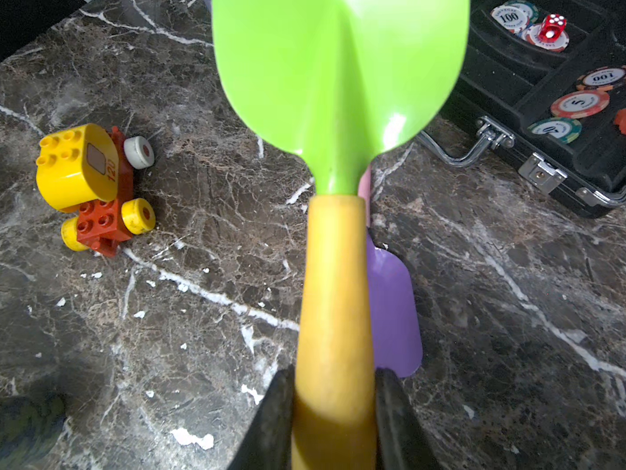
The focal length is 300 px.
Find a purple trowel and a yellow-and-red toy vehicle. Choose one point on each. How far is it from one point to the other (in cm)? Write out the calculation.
Purple trowel: at (390, 284), depth ~ 22.3 cm
Yellow-and-red toy vehicle: at (86, 161), depth ~ 22.0 cm
Gap in the image plane ~ 23.9 cm
Depth gap = 22.3 - 22.0 = 0.3 cm
Total distance = sqrt(gap in the image plane**2 + depth gap**2) = sqrt(23.9**2 + 0.3**2) = 23.9 cm
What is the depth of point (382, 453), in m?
0.065
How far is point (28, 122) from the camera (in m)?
0.327
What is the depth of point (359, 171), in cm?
8.7
